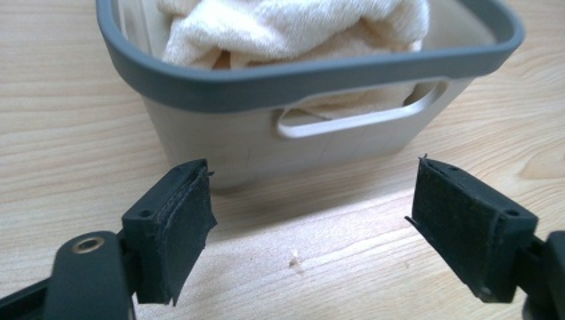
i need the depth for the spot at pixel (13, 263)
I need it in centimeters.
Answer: Around 12.9 centimeters.
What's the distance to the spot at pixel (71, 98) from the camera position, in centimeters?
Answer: Around 18.2 centimeters.
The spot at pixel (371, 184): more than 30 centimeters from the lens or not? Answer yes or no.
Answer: No.
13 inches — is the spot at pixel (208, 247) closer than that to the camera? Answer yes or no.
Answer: Yes.
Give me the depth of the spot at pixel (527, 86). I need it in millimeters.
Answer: Around 283 millimeters.
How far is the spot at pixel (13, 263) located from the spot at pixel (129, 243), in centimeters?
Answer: Around 11.0 centimeters.
